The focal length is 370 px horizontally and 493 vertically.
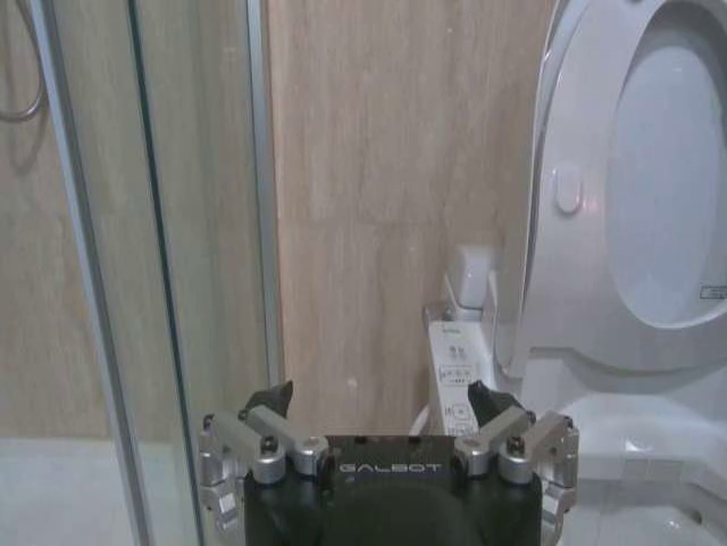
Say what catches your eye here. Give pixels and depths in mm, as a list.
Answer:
- lid (669, 205): 495 mm

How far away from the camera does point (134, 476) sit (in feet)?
1.079

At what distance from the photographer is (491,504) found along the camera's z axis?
10.9cm

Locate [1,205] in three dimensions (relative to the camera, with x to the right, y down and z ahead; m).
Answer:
(-0.751, -0.110, 0.756)

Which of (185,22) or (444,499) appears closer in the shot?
(444,499)

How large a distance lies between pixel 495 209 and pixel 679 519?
47.2 cm

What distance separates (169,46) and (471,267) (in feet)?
1.608

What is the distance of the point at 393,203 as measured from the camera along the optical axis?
749mm

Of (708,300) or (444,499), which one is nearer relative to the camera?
(444,499)

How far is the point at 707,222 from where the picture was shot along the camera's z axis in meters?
0.492

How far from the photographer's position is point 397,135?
72.7cm

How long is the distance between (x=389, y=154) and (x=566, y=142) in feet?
1.194

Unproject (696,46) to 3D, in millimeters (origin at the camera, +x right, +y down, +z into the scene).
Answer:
(424, -221, 469)

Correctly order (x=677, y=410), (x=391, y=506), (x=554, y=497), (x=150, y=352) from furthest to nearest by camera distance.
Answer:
(x=677, y=410) → (x=150, y=352) → (x=554, y=497) → (x=391, y=506)

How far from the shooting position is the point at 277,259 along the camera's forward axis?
0.737 meters

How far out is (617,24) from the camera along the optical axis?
44.9 cm

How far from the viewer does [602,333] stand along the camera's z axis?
43.9cm

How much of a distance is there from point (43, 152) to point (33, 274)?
0.671 feet
